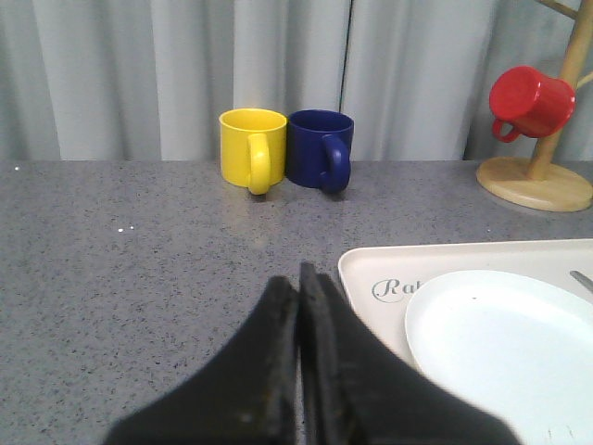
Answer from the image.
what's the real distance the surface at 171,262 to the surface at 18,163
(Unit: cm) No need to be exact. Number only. 33
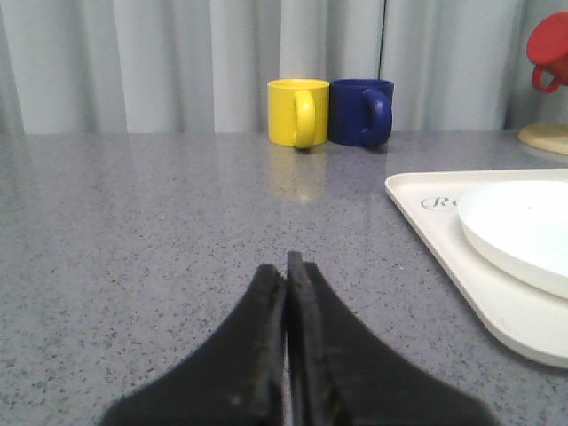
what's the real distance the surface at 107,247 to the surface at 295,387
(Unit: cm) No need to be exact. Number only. 28
